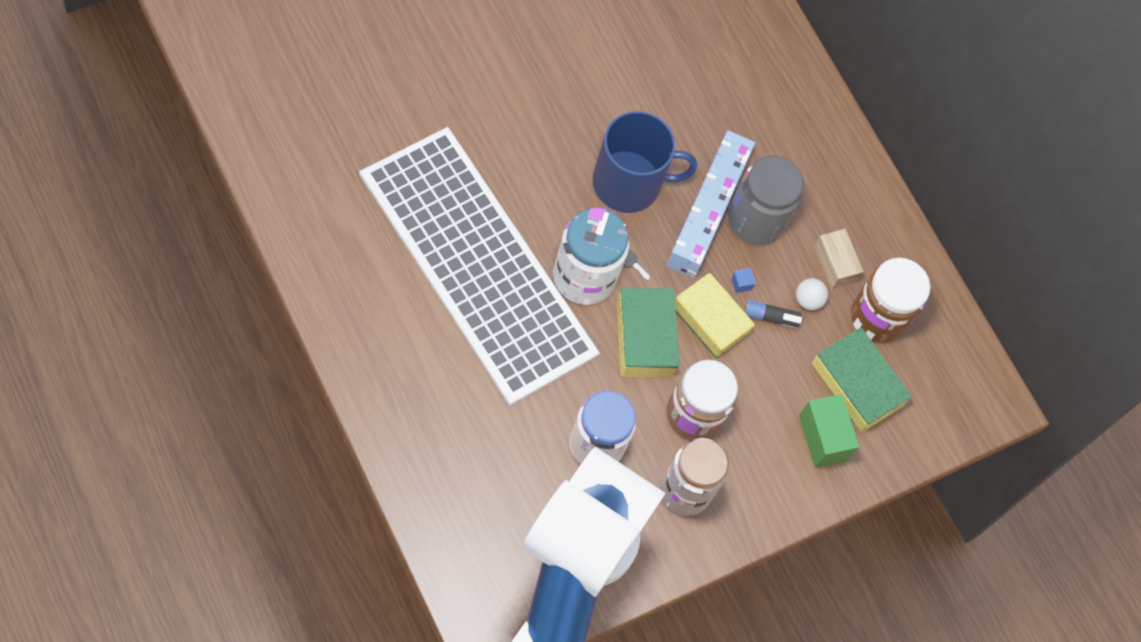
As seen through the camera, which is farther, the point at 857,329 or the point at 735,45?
the point at 735,45

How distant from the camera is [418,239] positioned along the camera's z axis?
7.558 feet

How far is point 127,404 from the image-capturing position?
301.8 cm

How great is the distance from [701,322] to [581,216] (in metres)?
0.207

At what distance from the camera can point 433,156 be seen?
7.709 feet

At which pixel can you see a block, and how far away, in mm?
(838, 259), 2348 mm

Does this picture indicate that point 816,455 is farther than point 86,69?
No

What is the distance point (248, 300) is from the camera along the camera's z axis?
3113mm

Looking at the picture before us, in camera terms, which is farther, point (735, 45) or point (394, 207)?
point (735, 45)

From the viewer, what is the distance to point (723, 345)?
7.489 feet

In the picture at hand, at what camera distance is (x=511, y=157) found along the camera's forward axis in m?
2.382

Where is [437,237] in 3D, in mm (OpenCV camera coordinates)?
(-166, -104, 2308)

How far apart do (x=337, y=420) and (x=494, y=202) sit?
1.126 feet

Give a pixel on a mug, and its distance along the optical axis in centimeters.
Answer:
(638, 153), 240.0 centimeters

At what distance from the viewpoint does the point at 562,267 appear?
2259 millimetres

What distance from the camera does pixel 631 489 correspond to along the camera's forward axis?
79.48 inches

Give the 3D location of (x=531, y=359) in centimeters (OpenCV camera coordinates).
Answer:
(-4.7, 4.7, 226.2)

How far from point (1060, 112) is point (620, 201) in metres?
0.573

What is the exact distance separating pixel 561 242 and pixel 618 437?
266 millimetres
